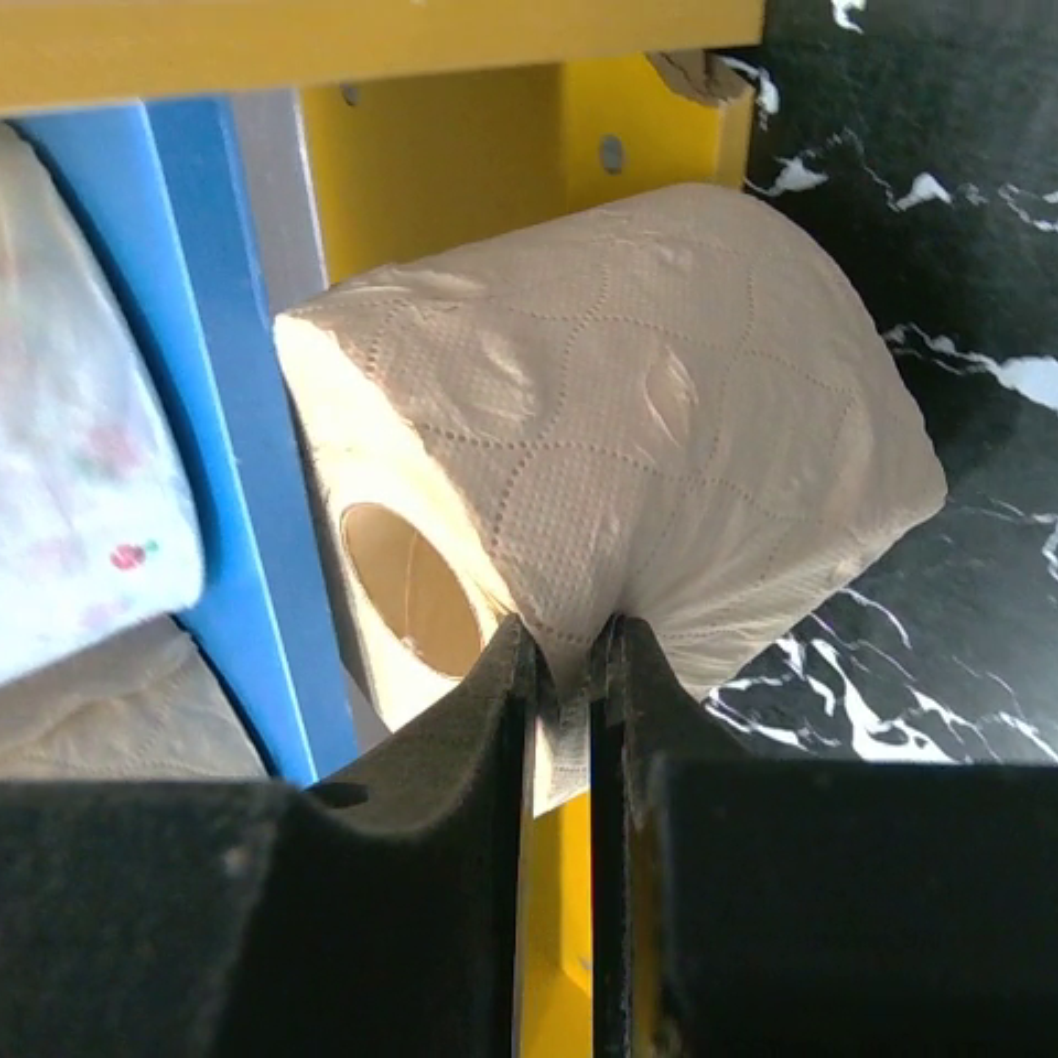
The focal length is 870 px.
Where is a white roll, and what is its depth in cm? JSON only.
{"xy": [638, 408], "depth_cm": 14.1}
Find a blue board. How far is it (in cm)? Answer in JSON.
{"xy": [148, 175], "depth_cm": 12.4}
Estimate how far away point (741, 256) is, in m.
0.17
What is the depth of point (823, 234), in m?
0.22
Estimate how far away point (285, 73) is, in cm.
13.6
